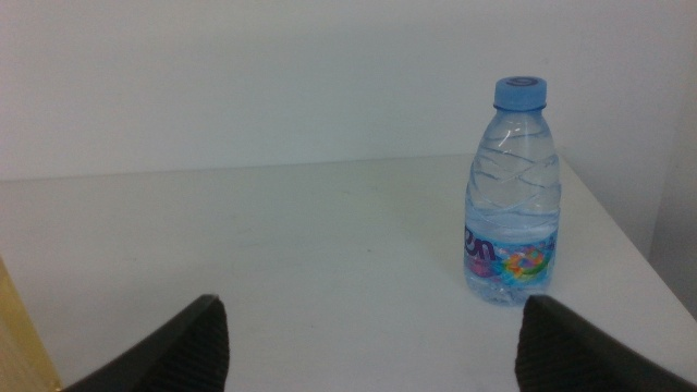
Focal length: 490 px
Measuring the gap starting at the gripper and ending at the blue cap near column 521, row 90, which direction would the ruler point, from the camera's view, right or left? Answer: right
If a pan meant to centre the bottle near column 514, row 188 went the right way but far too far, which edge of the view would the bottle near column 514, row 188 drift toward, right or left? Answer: left
